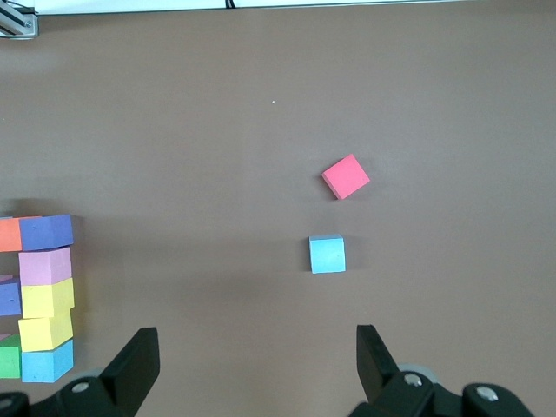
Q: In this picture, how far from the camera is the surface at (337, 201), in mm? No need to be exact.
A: I'd estimate 650 mm.
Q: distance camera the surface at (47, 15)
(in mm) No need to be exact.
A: Estimated at 665 mm.
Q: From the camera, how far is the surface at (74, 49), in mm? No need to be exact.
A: The camera is 663 mm from the surface at (74, 49).
